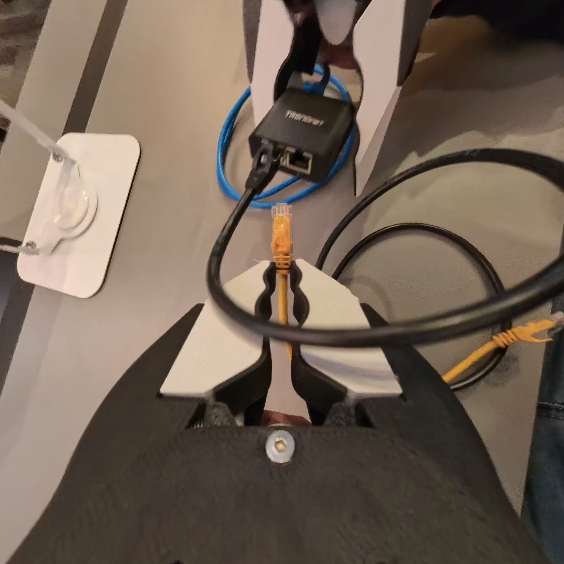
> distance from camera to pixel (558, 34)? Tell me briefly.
Relative to the camera, pixel (558, 34) sits at a depth of 204 millimetres.
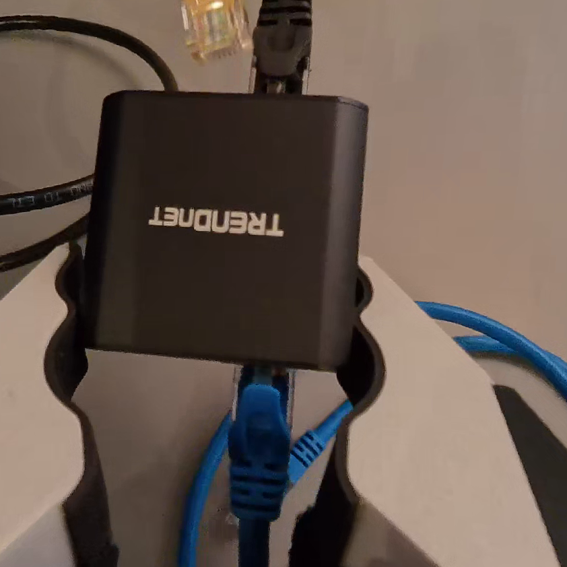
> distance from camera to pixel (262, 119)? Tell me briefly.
Relative to the camera, pixel (262, 119) sits at a depth of 101 millimetres.
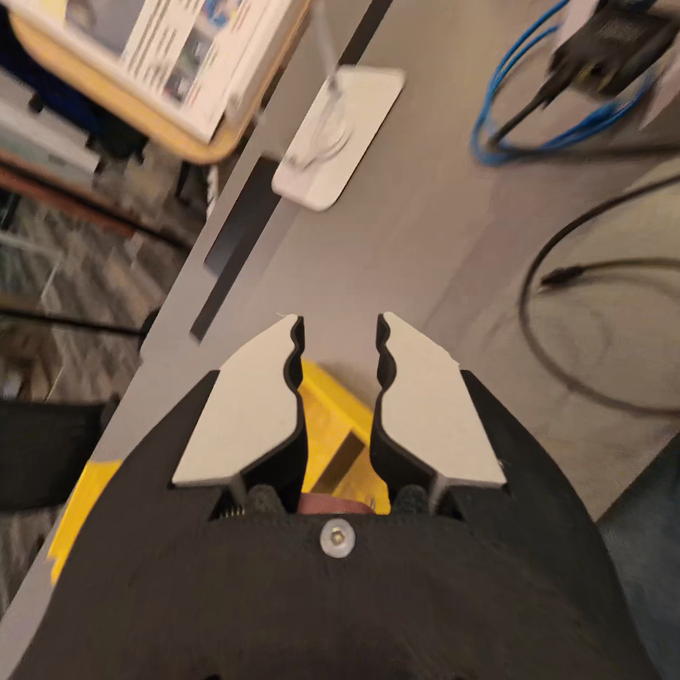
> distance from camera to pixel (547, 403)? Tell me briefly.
Relative to the camera, pixel (547, 403) sits at a depth of 273 millimetres.
